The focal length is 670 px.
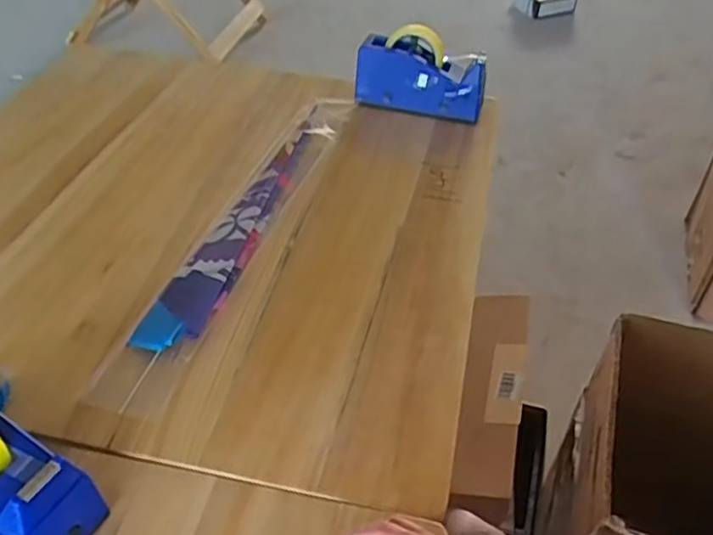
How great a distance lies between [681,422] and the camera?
93.8 cm

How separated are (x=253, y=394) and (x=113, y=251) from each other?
0.280m

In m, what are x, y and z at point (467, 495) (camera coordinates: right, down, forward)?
(0.136, 0.279, 0.824)

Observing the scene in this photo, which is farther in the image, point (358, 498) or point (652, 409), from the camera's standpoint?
point (652, 409)

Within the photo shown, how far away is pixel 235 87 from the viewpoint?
1093 millimetres

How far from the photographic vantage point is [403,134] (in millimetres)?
1074

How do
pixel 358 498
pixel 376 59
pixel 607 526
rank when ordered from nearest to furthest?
pixel 358 498 < pixel 607 526 < pixel 376 59

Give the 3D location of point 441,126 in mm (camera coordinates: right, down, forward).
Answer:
(139, -231, 1098)

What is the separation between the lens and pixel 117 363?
69.0cm

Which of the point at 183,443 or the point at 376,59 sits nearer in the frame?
the point at 183,443

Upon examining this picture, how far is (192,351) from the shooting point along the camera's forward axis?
0.702 meters

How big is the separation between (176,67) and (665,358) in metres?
0.911

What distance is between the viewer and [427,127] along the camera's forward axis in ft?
3.601

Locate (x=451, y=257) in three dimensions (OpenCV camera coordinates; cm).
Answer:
(12.4, -1.3, 88.2)

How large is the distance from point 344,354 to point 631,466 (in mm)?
523

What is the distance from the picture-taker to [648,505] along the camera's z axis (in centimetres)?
99.5

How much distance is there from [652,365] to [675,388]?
0.051 metres

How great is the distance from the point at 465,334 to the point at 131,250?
42.1cm

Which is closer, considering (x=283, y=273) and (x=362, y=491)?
(x=362, y=491)

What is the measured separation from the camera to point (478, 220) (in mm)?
946

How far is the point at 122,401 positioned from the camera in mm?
655

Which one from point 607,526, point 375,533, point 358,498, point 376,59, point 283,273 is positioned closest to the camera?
point 375,533

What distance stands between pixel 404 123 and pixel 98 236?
516mm
